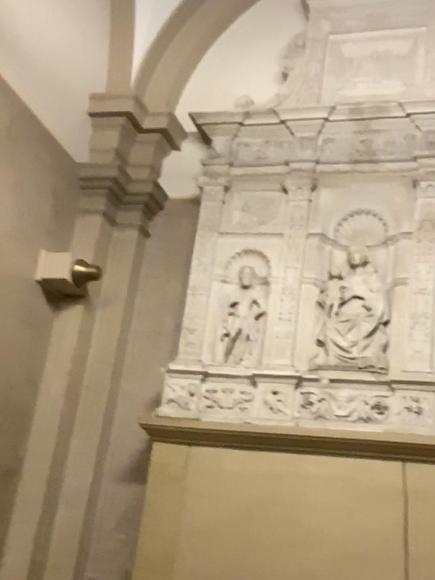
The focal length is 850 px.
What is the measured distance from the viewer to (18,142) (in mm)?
4806

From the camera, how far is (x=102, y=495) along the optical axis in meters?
4.96

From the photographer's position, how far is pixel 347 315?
16.0ft

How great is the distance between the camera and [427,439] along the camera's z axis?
434cm

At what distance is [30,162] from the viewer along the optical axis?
492 cm

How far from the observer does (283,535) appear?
4438 mm

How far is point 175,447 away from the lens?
4783 millimetres

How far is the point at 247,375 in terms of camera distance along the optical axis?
488 centimetres

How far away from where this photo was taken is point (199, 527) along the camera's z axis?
4587mm
